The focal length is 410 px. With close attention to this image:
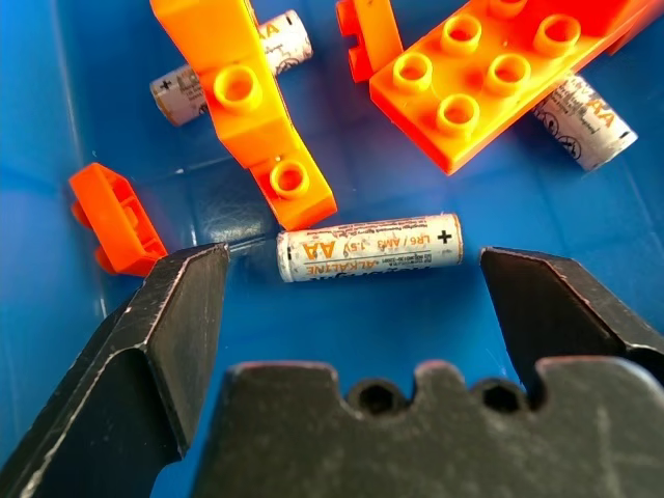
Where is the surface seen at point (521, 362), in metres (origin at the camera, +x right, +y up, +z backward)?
(0.041, -0.024, -0.085)

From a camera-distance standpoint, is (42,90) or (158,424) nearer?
(158,424)

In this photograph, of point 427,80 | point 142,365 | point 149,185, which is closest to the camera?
point 142,365

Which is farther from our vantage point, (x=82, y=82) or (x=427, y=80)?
(x=82, y=82)

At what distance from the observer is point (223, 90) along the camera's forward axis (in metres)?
0.087

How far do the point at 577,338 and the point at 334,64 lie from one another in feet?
0.317

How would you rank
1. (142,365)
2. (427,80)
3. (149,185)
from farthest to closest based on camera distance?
(149,185) > (427,80) > (142,365)

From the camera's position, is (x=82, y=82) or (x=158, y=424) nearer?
(x=158, y=424)

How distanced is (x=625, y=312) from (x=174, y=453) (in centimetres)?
7.7

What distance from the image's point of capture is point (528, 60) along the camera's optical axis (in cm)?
9.5

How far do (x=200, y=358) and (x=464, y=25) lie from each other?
96 mm

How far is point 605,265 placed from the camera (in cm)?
10.5

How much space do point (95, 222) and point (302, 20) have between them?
8.4 centimetres

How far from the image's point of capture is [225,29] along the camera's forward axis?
0.080m

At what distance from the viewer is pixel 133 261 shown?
0.103 meters

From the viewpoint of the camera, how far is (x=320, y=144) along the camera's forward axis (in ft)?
0.387

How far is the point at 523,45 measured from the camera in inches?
3.77

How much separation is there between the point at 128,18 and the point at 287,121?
8.3 centimetres

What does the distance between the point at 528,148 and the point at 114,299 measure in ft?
0.397

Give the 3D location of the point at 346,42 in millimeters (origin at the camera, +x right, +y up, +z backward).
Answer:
(6, 62, -123)

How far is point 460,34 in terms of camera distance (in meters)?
0.099

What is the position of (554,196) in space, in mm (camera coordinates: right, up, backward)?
(61, 14, -110)

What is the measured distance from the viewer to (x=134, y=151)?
4.80 inches
